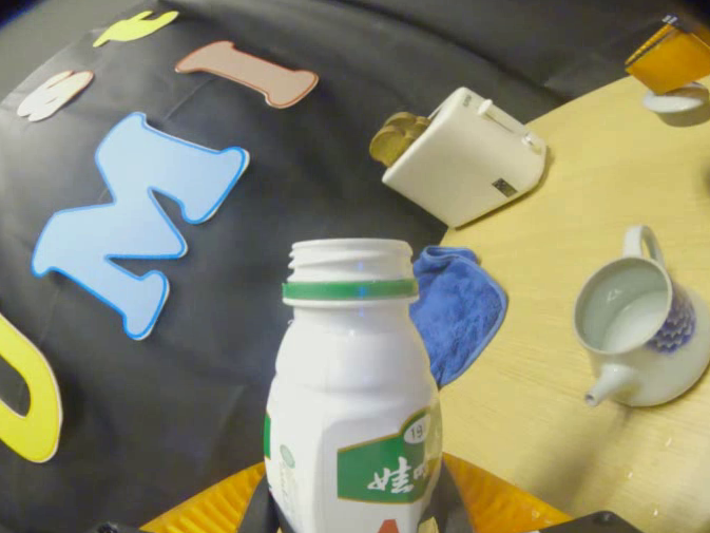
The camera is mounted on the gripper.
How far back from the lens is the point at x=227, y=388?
roughly 0.473 meters
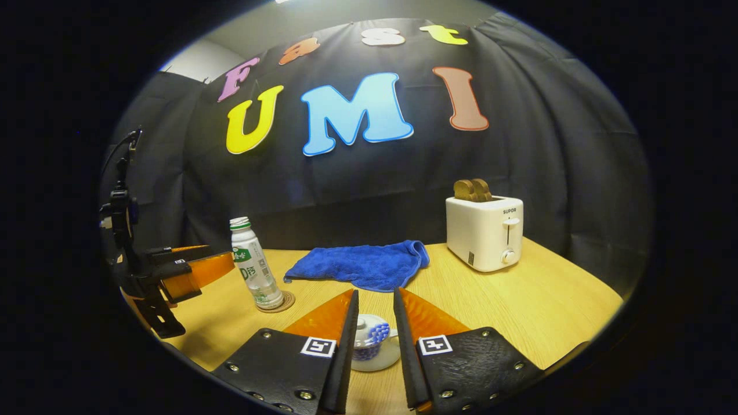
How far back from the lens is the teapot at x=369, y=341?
roughly 0.123 meters
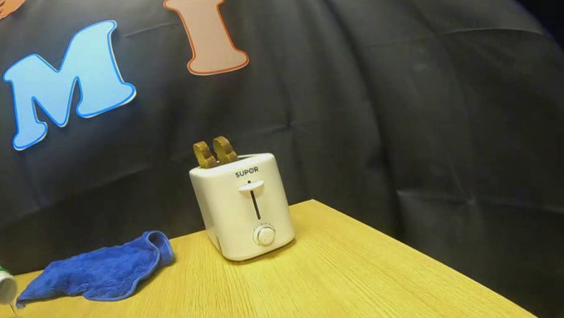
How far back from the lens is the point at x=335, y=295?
roughly 0.239 meters
